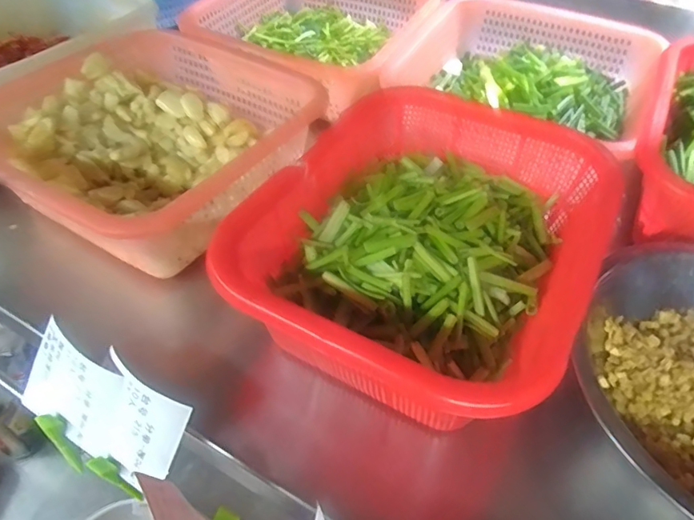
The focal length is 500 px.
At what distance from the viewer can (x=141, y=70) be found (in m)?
0.445

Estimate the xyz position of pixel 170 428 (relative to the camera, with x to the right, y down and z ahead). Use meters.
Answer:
(-0.088, 0.085, 0.250)

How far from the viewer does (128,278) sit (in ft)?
1.161

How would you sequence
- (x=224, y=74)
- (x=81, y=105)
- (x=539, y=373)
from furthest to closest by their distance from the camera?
(x=224, y=74) > (x=81, y=105) > (x=539, y=373)

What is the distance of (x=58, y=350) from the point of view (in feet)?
0.893

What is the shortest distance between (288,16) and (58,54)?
241 millimetres

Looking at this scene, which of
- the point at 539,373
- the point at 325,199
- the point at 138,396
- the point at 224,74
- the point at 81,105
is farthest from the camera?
the point at 224,74

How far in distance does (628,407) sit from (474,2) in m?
0.397

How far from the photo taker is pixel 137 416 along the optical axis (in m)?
0.256

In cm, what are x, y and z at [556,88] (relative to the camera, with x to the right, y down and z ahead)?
(17.3, -14.2, 41.1)

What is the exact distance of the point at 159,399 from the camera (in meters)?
0.250

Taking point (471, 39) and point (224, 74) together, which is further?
point (471, 39)

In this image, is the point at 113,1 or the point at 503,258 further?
the point at 113,1

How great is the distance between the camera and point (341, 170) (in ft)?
1.136

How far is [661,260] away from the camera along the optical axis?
1.011ft

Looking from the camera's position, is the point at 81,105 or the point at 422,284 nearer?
the point at 422,284

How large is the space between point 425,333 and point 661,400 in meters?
0.140

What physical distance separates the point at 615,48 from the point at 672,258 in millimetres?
264

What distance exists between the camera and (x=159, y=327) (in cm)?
35.7

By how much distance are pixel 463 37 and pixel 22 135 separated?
1.345 feet

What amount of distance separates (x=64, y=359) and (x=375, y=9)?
500 mm

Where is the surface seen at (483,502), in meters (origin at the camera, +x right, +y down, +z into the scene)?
(0.081, 0.143, 0.294)

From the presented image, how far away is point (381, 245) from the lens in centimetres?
29.2
